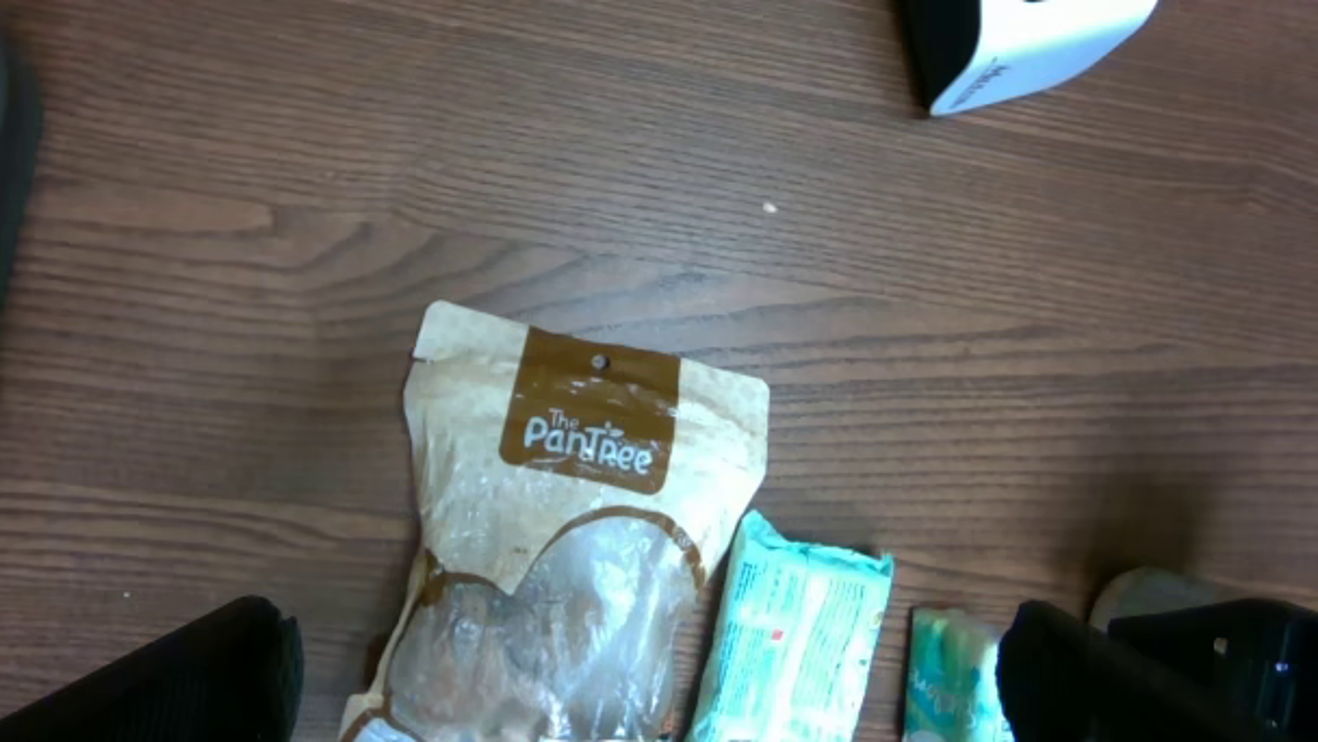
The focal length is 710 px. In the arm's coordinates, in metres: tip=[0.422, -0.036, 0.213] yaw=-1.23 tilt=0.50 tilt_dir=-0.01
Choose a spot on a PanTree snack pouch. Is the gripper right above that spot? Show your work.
PanTree snack pouch: at (592, 443)
Going straight down, the gripper lands at: (536, 482)
Offset right in the picture ≈ 0.022 m
Offset up in the picture ≈ 0.015 m
Picture right, in the arm's axes = (cos(yaw), sin(yaw)) = (cos(-1.23), sin(-1.23)) = (0.334, -0.942)
Picture up, in the arm's axes = (-sin(yaw), cos(yaw)) = (0.942, 0.334)
Move = offset right × picture right + offset up × picture up = 0.022 × (0.334, -0.942) + 0.015 × (0.942, 0.334) = (0.021, -0.016) m
Target = tip + move = (0.422, -0.036) + (0.021, -0.016) = (0.443, -0.052) m
Distance to move = √(0.021² + (-0.016)²) = 0.026 m
Lined up (within 0.02 m)? 0.026 ≥ 0.02, so no
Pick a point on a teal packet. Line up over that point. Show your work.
Teal packet: at (805, 599)
Going straight down, the gripper lands at: (536, 482)
Offset right in the picture ≈ 0.116 m
Offset up in the picture ≈ -0.054 m
Picture right, in the arm's axes = (cos(yaw), sin(yaw)) = (cos(-1.23), sin(-1.23)) = (0.334, -0.942)
Picture up, in the arm's axes = (-sin(yaw), cos(yaw)) = (0.942, 0.334)
Move = offset right × picture right + offset up × picture up = 0.116 × (0.334, -0.942) + (-0.054) × (0.942, 0.334) = (-0.012, -0.127) m
Target = tip + move = (0.422, -0.036) + (-0.012, -0.127) = (0.410, -0.163) m
Distance to move = √((-0.012)² + (-0.127)²) = 0.128 m
Lined up to begin with (within 0.02 m)? 0.128 ≥ 0.02, so no
